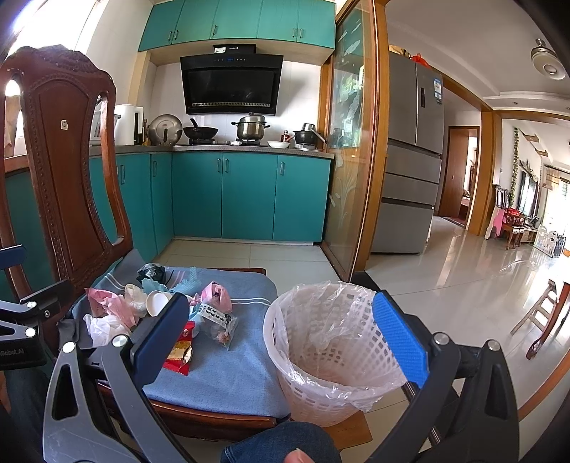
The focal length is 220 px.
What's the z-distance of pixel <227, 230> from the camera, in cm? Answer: 175
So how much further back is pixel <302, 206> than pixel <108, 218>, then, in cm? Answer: 98
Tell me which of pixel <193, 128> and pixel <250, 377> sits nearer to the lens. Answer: pixel <250, 377>
